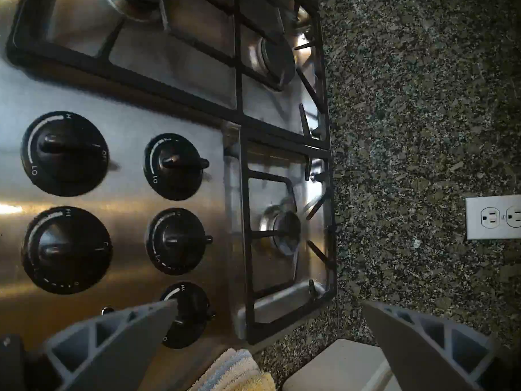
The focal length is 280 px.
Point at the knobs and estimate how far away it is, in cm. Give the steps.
Location: (66, 154)
Edge pixels: (20, 154), (109, 154)
Size in the image = 109 − 20 = 89 px
Actual size ≈ 6.8 cm
Distance from the camera = focal length × actual size / size in the image = 280 × 6.8 / 89 = 21.4 cm
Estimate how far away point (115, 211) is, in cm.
23.3
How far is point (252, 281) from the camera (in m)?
0.34
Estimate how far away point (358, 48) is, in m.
0.53
